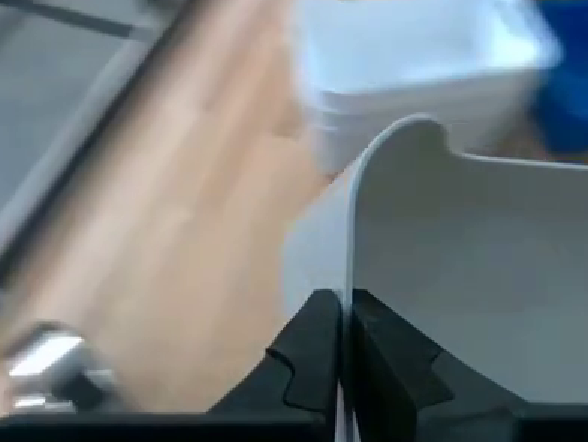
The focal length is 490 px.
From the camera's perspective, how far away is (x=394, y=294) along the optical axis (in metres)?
0.169

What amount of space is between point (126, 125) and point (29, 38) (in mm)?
1681

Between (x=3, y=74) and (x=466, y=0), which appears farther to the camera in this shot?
(x=3, y=74)

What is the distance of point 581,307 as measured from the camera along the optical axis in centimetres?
19.7

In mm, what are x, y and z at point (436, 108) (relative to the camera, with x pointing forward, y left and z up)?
(403, -118, 93)

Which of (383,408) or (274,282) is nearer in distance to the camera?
(383,408)

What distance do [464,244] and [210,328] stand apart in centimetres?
28.6

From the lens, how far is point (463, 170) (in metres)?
0.172

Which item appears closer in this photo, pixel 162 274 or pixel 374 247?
pixel 374 247

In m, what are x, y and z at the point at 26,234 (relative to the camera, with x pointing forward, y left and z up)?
(0.468, 0.259, -0.013)

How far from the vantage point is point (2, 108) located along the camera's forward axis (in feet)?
5.567

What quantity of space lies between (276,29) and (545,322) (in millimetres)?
511

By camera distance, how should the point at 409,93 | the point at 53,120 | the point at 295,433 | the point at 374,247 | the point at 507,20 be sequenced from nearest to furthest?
the point at 295,433
the point at 374,247
the point at 409,93
the point at 507,20
the point at 53,120

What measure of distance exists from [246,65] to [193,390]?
370mm

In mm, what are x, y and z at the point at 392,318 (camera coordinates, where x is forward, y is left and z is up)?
(88, -18, -18)

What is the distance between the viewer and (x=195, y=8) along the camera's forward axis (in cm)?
61.0

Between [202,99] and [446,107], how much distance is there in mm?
277

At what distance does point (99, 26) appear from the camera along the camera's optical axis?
1.895 metres

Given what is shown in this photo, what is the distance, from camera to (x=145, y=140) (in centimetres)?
52.4

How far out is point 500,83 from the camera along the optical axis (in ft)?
1.276

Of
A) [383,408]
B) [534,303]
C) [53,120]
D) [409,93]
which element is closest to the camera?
[383,408]

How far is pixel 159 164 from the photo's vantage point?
50.8 cm

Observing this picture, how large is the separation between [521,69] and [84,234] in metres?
0.415
